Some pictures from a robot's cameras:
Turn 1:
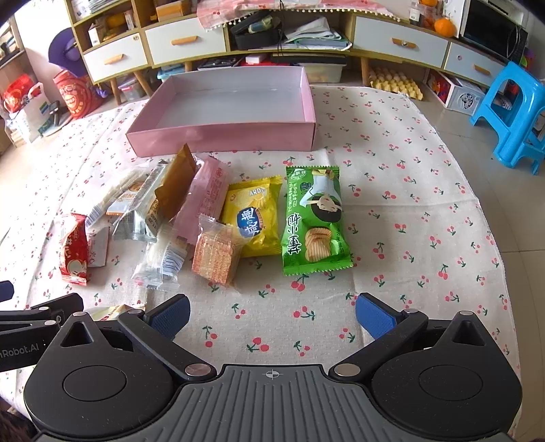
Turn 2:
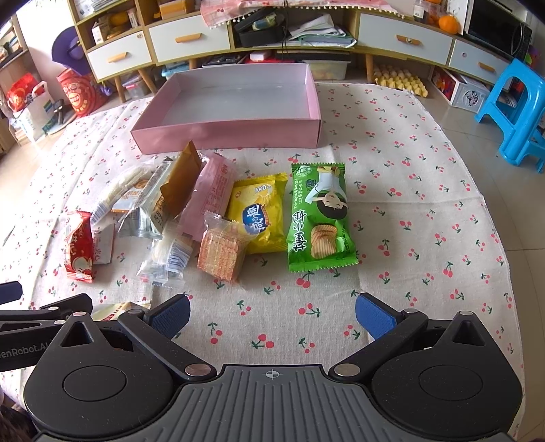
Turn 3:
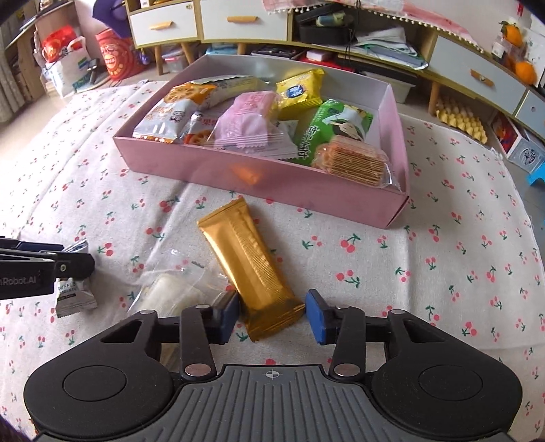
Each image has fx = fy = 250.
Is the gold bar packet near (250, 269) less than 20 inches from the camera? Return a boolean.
true
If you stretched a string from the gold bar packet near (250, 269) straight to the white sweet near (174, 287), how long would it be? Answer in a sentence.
The white sweet near (174, 287) lies at a distance from the gold bar packet near (250, 269) of about 2.1 inches.
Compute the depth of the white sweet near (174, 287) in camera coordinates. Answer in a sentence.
The camera's distance to the white sweet near (174, 287) comes out to 6.1 inches.
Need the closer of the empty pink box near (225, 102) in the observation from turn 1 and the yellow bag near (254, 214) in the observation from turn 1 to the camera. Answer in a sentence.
Of the empty pink box near (225, 102) in the observation from turn 1 and the yellow bag near (254, 214) in the observation from turn 1, the camera is closer to the yellow bag.
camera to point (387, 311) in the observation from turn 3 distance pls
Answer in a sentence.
Point (387, 311) in the observation from turn 3 is at a depth of 6.4 inches.
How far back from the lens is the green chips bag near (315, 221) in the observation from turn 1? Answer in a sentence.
The camera's distance to the green chips bag near (315, 221) in the observation from turn 1 comes out to 8.2 inches.
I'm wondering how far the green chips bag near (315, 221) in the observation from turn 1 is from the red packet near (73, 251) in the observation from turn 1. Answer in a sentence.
The distance from the red packet near (73, 251) in the observation from turn 1 to the green chips bag near (315, 221) in the observation from turn 1 is 9.8 inches.
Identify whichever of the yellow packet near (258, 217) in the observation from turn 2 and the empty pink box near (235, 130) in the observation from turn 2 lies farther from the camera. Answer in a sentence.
When the yellow packet near (258, 217) in the observation from turn 2 and the empty pink box near (235, 130) in the observation from turn 2 are compared by camera distance, the farther is the empty pink box.
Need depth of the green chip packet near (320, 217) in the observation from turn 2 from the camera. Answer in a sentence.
Seen from the camera, the green chip packet near (320, 217) in the observation from turn 2 lies at a depth of 8.2 inches.
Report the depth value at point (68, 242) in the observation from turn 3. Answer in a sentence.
The camera sees point (68, 242) in the observation from turn 3 at a depth of 7.1 inches.
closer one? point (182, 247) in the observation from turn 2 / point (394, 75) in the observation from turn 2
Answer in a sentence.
The nearer to the camera, of point (182, 247) in the observation from turn 2 and point (394, 75) in the observation from turn 2, is point (182, 247) in the observation from turn 2.
